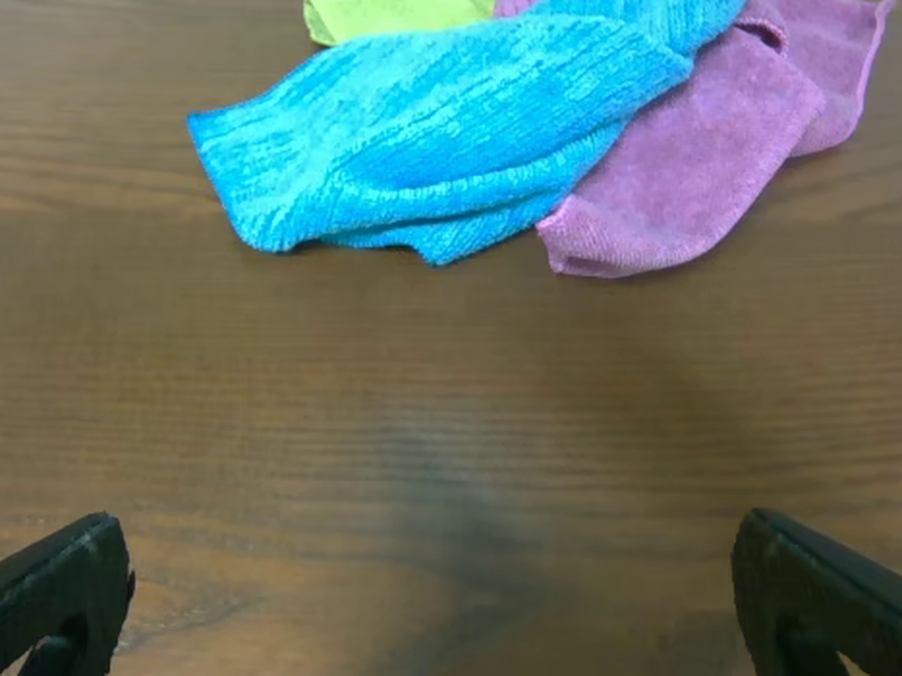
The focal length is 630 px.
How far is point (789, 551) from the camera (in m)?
0.08
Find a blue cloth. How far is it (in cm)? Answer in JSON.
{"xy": [429, 134], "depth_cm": 26.7}
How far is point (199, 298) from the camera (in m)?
0.27
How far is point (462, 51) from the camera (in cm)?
28.9
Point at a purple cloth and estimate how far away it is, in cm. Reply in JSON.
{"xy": [767, 105], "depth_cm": 32.0}
